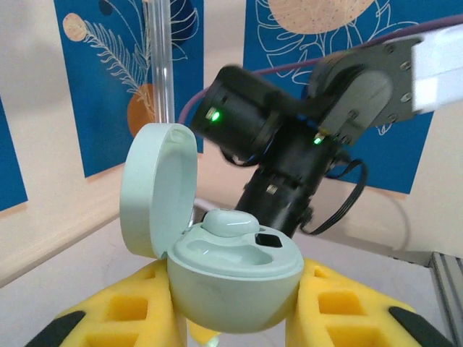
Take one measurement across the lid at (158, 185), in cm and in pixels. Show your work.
Physical span ~ 3.5 cm
Opposite edges: (151, 256), (165, 123)
Span in pixels = sqrt((165 - 151)**2 + (256 - 123)**2) = 134 px
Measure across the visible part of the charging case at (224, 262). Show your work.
Physical span ~ 5.4 cm
Opposite edges: (126, 157), (278, 321)
Span in pixels = sqrt((278 - 126)**2 + (321 - 157)**2) = 224 px
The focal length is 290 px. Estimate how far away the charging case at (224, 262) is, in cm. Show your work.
Distance = focal length * physical span / span in pixels = 290 * 5.4 / 224 = 7.0 cm
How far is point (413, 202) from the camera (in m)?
0.623
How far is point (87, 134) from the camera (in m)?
0.627
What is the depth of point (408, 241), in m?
0.654
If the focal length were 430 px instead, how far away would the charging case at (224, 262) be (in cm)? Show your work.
Distance = focal length * physical span / span in pixels = 430 * 5.4 / 224 = 10.4 cm
